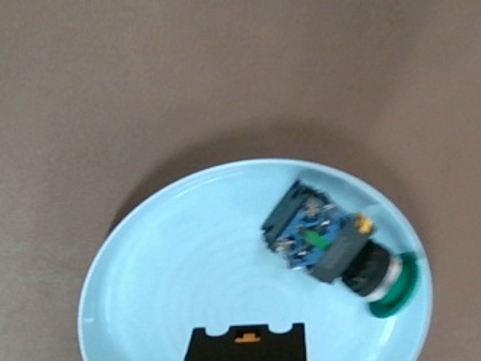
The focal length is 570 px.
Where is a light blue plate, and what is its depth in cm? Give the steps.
Position in the image: (184, 265)
Endpoints: (79, 310), (430, 285)
Span in pixels = √((430 − 79)² + (310 − 285)²) = 352 px
Physical span ≈ 18.2 cm
Distance from the camera = focal length × physical span ÷ span in pixels = 570 × 18.2 ÷ 352 = 29.5 cm
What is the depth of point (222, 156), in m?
0.277
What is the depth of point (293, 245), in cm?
27.1
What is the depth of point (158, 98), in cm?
26.0
